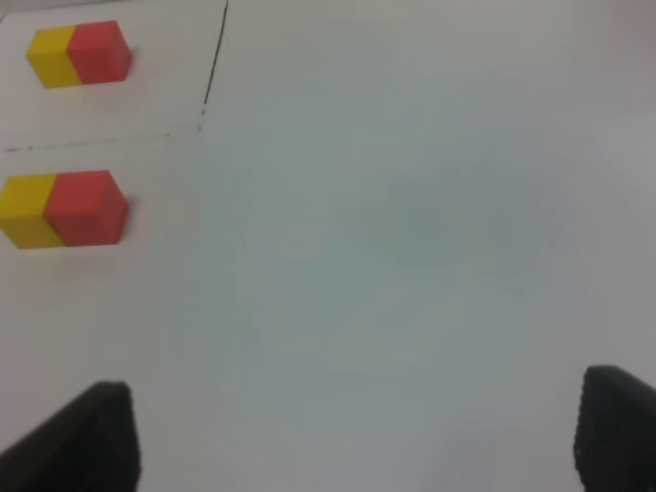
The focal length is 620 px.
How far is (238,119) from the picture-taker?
1.791 feet

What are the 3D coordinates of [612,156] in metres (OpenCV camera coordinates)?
(0.213, -0.068, 0.476)

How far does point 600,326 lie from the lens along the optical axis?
389 mm

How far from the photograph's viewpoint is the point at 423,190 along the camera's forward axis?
1.552ft

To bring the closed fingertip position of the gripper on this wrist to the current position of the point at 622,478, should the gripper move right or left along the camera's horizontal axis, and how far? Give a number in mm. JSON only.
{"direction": "right", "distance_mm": 45}

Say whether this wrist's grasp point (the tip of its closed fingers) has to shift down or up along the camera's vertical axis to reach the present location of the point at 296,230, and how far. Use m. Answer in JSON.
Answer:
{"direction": "up", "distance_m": 0.042}

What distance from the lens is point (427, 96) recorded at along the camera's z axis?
53.9 cm

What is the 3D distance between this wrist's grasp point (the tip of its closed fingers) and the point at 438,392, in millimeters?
266

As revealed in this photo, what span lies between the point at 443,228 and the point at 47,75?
399 mm

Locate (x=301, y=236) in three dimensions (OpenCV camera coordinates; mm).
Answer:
(-21, -8, 457)

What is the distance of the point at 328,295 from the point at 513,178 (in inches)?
6.66

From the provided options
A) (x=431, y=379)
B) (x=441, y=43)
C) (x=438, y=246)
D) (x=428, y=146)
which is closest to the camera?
(x=431, y=379)

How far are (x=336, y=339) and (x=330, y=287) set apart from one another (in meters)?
0.041

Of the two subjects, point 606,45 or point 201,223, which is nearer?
point 201,223

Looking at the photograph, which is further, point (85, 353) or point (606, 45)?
point (606, 45)

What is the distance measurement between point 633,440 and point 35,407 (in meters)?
0.381

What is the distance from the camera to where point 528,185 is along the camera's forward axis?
1.528 feet

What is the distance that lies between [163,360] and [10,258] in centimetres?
16.0

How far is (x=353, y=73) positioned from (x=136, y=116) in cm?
19.8

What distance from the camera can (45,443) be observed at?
0.093 m

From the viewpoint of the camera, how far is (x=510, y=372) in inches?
14.80

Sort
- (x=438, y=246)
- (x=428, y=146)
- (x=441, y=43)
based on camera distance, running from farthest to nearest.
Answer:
(x=441, y=43) → (x=428, y=146) → (x=438, y=246)

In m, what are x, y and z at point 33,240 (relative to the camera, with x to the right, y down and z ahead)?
(-0.219, -0.005, 0.466)

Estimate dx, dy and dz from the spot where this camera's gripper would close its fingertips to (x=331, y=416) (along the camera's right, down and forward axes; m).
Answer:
(-0.002, 0.070, 0.250)

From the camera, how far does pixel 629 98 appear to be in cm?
51.2

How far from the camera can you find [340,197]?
47.7 cm

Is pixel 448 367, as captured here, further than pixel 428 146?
No
